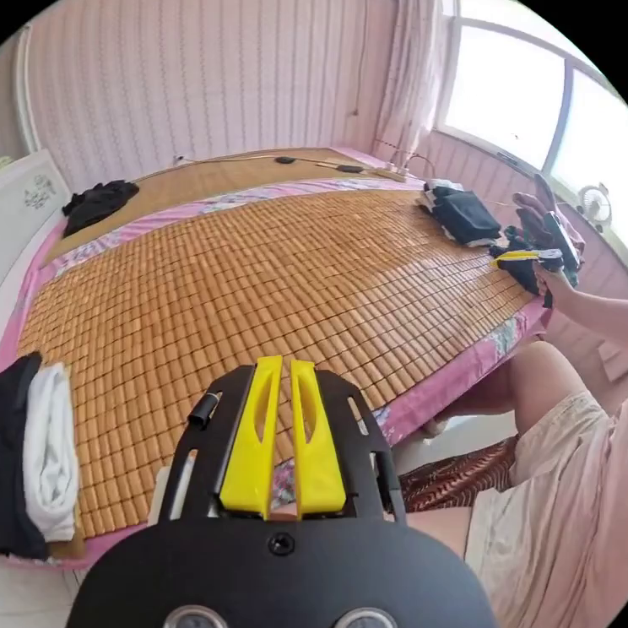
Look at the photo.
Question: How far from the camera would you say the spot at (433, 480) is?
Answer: 42.6 cm

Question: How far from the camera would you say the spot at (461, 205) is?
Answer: 87.6 cm

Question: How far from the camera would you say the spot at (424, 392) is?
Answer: 41.6 cm

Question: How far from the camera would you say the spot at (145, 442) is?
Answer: 28.2 cm

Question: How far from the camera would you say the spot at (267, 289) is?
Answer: 55.0 cm

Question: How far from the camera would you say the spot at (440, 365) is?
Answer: 45.5 cm

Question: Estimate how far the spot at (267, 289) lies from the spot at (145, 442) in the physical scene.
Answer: 40.6 cm

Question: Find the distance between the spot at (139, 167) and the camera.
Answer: 130.3 cm

